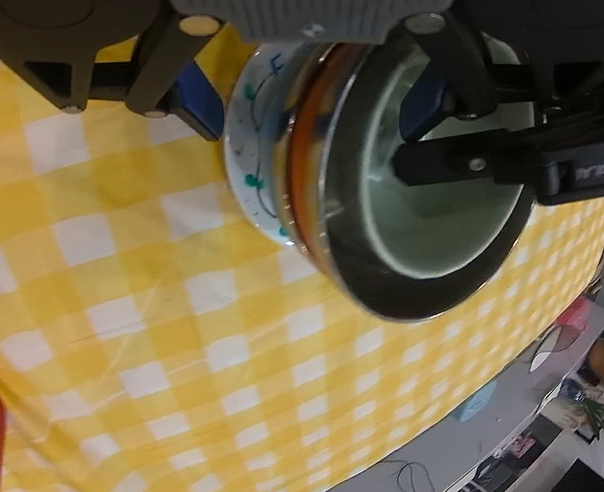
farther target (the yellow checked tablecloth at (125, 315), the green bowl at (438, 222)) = the yellow checked tablecloth
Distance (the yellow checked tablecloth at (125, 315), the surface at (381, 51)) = 0.20 m
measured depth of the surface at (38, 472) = 0.22 m
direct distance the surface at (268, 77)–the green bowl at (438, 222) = 0.11 m
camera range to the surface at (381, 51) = 0.10 m
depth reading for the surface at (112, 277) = 0.20 m
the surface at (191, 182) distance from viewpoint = 0.20 m
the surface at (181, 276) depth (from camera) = 0.22 m
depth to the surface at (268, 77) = 0.18 m
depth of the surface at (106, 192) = 0.18 m
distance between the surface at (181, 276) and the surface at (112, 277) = 0.04 m
